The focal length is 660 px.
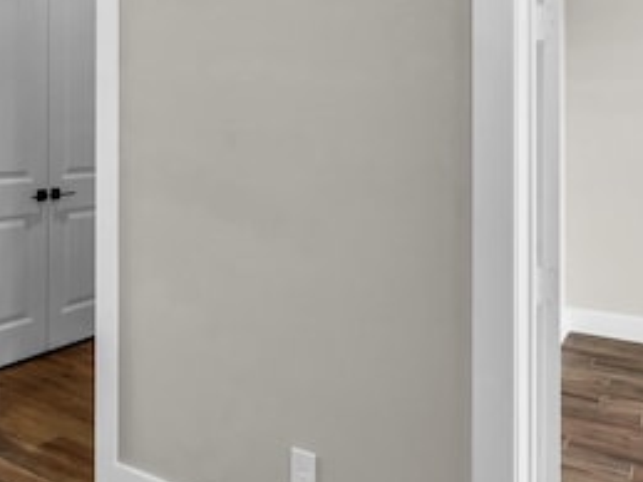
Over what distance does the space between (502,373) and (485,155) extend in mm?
495

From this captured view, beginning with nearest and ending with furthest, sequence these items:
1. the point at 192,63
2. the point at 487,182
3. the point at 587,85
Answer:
the point at 487,182 → the point at 192,63 → the point at 587,85

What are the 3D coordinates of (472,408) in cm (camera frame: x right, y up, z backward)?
(32, -37, -173)

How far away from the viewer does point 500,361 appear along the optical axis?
5.53 ft

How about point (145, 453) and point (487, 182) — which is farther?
point (145, 453)

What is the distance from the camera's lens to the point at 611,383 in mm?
3959

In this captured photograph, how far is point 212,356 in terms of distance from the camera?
205cm

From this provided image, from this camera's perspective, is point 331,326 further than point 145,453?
No

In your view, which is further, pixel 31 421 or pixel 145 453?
pixel 31 421

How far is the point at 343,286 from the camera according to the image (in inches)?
72.3

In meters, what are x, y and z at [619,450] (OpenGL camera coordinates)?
(1.12, -0.81, -3.17)

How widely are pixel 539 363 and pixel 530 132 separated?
0.57 metres

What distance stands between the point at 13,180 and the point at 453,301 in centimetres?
255

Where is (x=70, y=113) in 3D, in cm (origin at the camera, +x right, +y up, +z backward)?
(-149, 75, -363)

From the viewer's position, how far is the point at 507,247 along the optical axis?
5.38 feet

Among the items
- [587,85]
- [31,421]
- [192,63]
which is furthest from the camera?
[587,85]

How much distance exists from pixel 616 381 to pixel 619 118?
162cm

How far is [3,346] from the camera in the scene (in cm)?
338

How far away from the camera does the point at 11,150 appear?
10.7ft

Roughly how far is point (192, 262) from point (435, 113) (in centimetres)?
85

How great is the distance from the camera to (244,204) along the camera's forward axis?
194cm

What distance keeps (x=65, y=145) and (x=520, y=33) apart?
2.81 meters

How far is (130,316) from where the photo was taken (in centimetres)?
219
